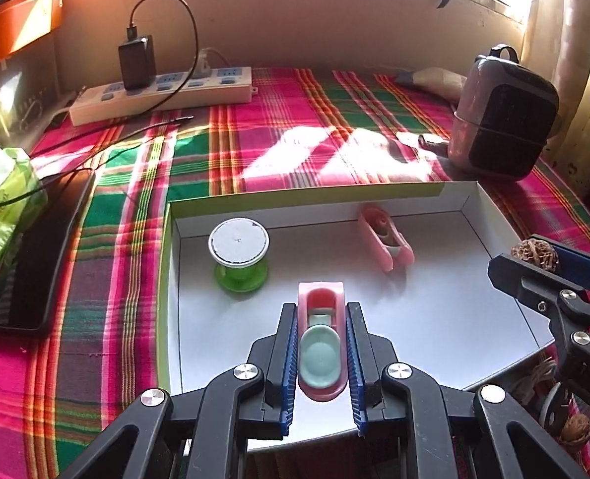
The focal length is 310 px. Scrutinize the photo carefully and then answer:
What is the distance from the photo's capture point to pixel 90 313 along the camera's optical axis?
16.3cm

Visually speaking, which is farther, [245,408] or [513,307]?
[513,307]

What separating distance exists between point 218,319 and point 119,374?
7.0 cm

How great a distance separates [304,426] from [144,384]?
0.293 feet

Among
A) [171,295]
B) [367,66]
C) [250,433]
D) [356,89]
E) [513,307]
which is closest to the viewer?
[250,433]

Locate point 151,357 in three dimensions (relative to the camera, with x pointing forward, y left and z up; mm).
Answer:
(151, 82, -67)

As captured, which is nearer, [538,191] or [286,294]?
[286,294]

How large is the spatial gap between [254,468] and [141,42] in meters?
0.415

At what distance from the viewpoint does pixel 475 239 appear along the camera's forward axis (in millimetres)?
223

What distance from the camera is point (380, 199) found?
0.702ft

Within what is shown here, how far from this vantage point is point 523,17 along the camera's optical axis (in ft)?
1.262

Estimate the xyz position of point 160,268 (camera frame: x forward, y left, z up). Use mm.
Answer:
(149, 71, -15)

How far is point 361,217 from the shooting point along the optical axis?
206mm

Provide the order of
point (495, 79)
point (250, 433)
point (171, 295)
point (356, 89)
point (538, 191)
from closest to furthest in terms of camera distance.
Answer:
point (250, 433) → point (171, 295) → point (495, 79) → point (538, 191) → point (356, 89)

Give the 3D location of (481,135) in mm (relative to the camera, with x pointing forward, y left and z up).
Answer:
(244, -178, 101)

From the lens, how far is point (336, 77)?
435mm

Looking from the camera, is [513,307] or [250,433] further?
[513,307]

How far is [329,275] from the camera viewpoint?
0.194m

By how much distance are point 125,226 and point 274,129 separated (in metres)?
0.178

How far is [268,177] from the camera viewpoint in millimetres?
252

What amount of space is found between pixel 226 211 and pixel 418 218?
149 millimetres

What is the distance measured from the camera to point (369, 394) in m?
0.071

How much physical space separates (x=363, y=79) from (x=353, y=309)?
0.451 metres
